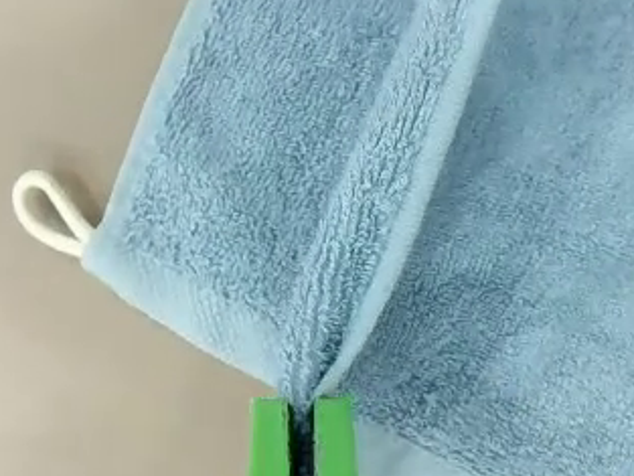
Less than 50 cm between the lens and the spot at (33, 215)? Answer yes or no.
yes

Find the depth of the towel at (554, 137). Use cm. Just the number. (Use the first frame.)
18.1

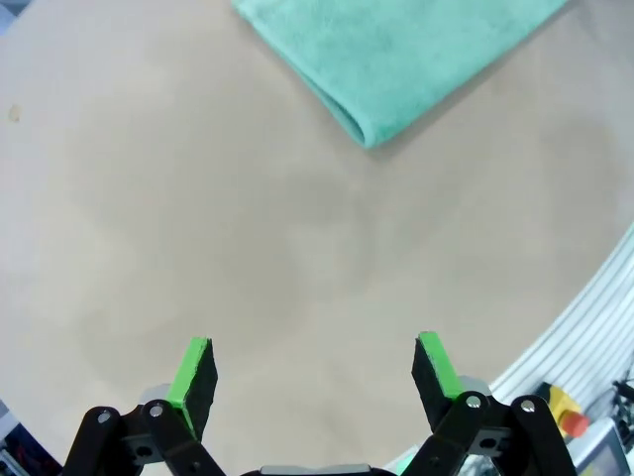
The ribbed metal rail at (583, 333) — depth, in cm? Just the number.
46.4

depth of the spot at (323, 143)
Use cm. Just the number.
26.1

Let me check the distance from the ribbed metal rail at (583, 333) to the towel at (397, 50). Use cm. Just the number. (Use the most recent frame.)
52.7

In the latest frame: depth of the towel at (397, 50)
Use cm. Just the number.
25.4

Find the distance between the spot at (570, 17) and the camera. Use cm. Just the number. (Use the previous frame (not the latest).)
17.5

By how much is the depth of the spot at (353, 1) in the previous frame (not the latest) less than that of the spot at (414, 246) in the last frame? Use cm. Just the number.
8.9

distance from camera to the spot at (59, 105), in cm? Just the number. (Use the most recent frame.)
23.7

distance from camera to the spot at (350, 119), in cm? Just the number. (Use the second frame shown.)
26.0

